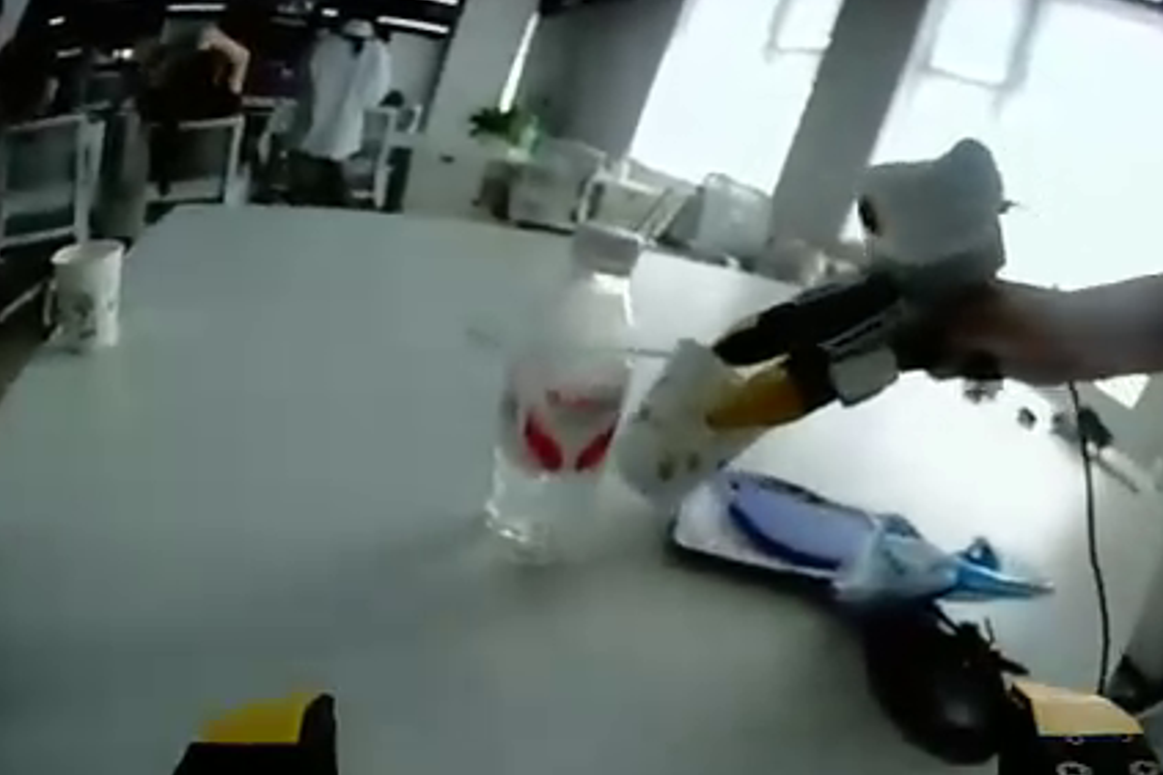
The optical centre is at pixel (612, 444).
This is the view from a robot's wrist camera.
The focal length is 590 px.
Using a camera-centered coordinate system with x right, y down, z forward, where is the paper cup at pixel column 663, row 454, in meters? (0.006, 0.000, 0.315)
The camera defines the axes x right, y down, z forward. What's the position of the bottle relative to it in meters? (-0.037, -0.030, 0.256)
